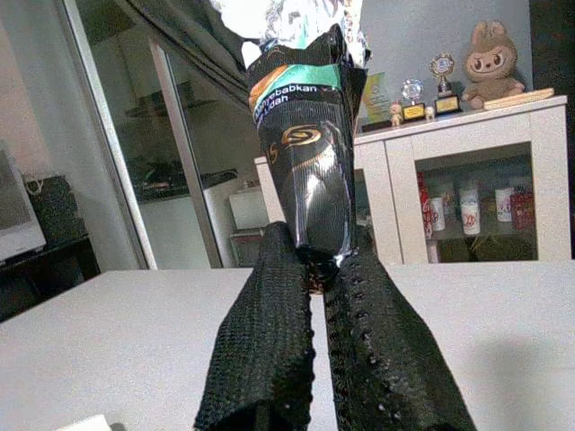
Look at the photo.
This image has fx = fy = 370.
**Can you measure the spot at pixel (532, 373) to the wrapper at (305, 171)? A rough figure will do. Reply in plain English.**
I'd say 30 cm.

**Can you measure the spot at pixel (556, 68) to the spot at pixel (340, 130)? A rough figure will do. Reply in plain English.**
I'd say 112 cm.

**Can you measure the spot at pixel (220, 342) to the spot at pixel (535, 93)? A rough figure will do. Reply in plain English.**
I'd say 93 cm.

**Can you measure the spot at pixel (528, 213) to the spot at pixel (378, 312)? A rough figure will do. Reply in plain English.**
I'd say 94 cm.

**Please report the distance between the lens and the spot at pixel (535, 93). A rough figure will do. Reply in plain English.**
Around 77 cm.

**checking depth order, the spot at pixel (528, 213) or the wrapper at (305, 171) nearer the camera? Reply in plain English.**
The wrapper at (305, 171), by the look of it.

**What's the camera depth reading for the spot at pixel (532, 373)? A rough figure will do. Reply in plain English.**
The spot at pixel (532, 373) sits about 29 cm away.

